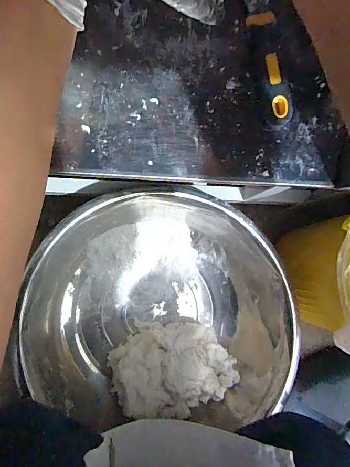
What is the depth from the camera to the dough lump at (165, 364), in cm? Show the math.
Edges: (110, 370), (238, 371)
Physical size parallel to the image plane ≈ 24.4 cm
Size in pixels = √((238 − 110)² + (371 − 370)²) = 128 px
Focal length ≈ 310 px
Distance from the camera = focal length × physical size / size in pixels = 310 × 24.4 / 128 = 59.1 cm
